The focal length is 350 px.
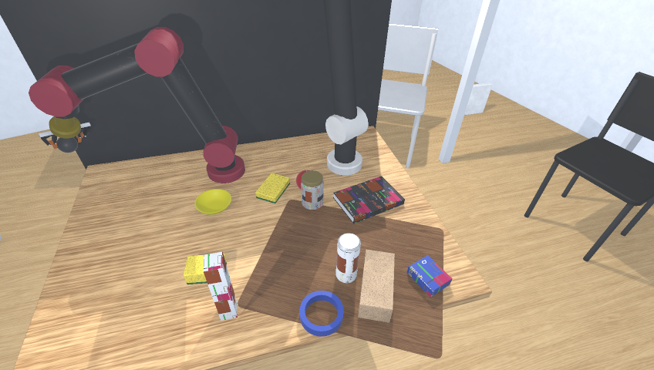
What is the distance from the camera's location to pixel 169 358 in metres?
0.730

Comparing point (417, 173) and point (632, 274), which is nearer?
point (632, 274)

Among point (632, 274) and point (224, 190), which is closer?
point (224, 190)

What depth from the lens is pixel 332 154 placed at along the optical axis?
1.222 meters

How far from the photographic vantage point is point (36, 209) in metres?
2.159

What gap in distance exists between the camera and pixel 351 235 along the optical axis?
2.677 feet

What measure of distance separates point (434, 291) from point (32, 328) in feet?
2.989

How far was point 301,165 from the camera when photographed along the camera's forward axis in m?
1.230

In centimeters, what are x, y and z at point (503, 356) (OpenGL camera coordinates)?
(77.2, -75.2, -153.9)

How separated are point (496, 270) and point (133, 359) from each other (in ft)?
5.729

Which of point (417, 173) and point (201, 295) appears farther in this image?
point (417, 173)

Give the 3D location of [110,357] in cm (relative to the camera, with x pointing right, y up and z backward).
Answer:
(-45.0, -35.9, -73.0)

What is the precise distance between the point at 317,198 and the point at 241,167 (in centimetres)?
30.2

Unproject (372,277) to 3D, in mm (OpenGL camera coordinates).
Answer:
(105, -217, -819)

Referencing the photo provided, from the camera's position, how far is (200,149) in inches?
50.64

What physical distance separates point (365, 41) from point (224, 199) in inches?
27.85

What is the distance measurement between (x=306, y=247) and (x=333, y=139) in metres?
0.370

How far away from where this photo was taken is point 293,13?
3.527 feet

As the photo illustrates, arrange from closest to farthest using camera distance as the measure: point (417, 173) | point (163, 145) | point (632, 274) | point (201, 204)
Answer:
point (201, 204) → point (163, 145) → point (632, 274) → point (417, 173)

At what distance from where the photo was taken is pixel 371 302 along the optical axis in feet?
2.530

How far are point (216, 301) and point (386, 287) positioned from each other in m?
0.375

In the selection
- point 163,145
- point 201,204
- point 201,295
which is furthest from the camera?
point 163,145

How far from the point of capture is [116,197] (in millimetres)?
1090
